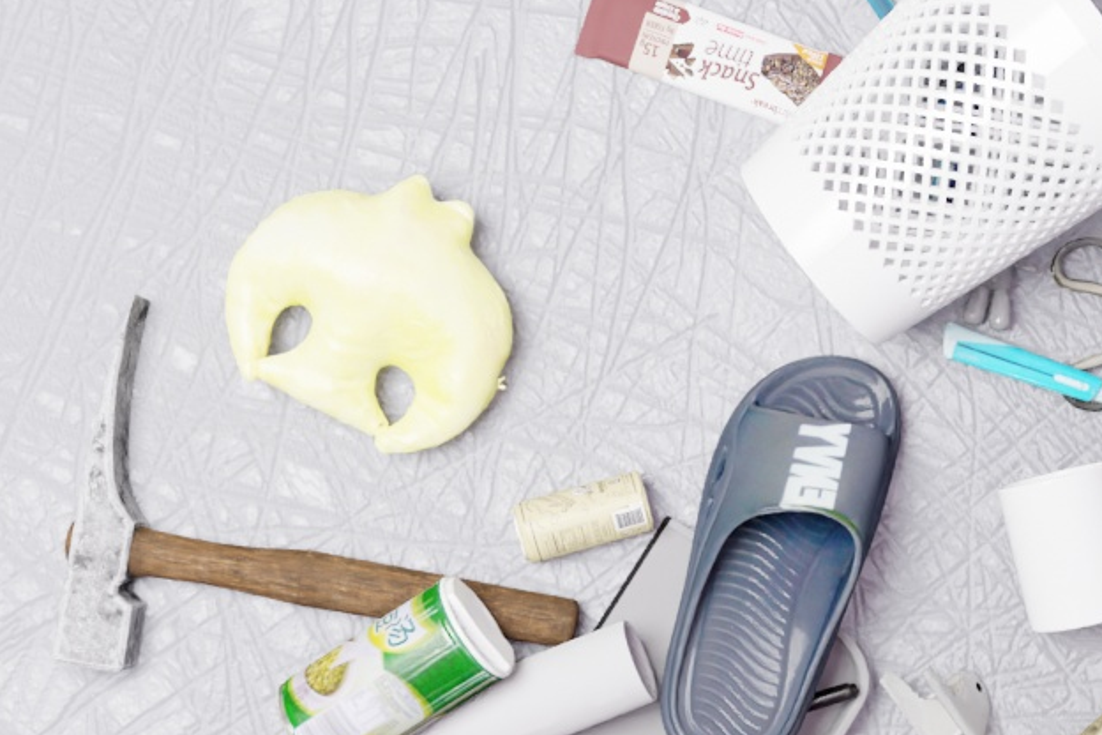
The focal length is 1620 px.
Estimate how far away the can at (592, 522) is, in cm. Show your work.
Opposite edges: (516, 536), (650, 500)
Real size: about 8.4 cm
Size in the image = sqrt((650 - 516)^2 + (536 - 500)^2) = 139 px
Distance from the camera = focal length * real size / size in the image = 1620 * 8.4 / 139 = 97.9 cm
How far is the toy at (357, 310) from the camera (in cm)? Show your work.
Opposite edges: (223, 310), (513, 312)
Real size: about 17.0 cm
Size in the image = sqrt((513 - 223)^2 + (312 - 310)^2) = 290 px
Distance from the camera = focal length * real size / size in the image = 1620 * 17.0 / 290 = 95.0 cm
